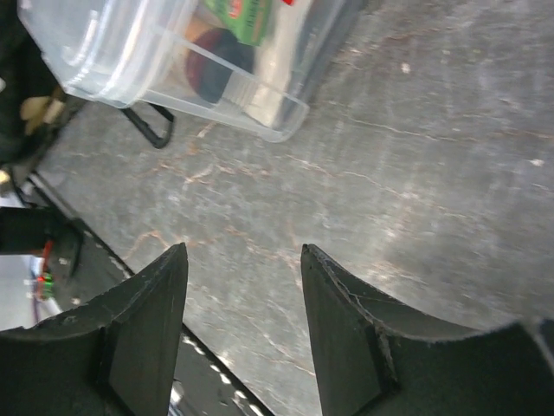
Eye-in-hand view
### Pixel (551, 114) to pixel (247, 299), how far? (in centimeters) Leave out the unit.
19.8

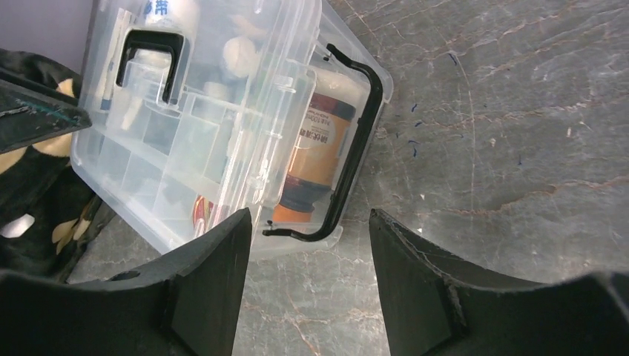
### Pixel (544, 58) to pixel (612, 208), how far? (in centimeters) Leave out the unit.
9.6

